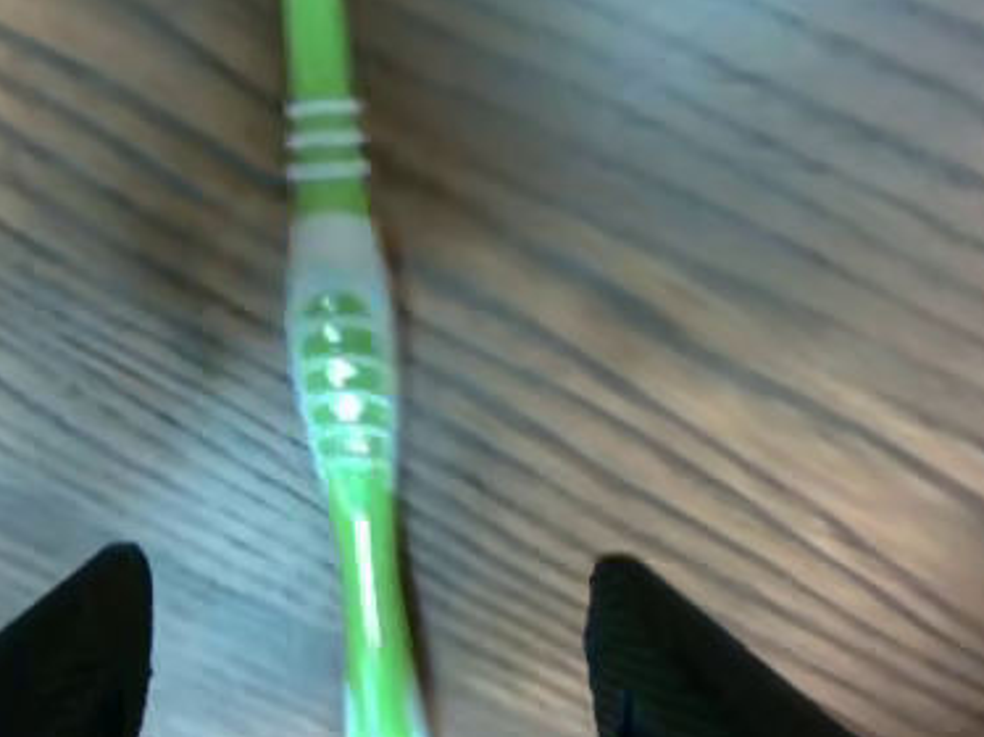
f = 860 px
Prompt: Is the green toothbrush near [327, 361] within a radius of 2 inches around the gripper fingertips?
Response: Yes.

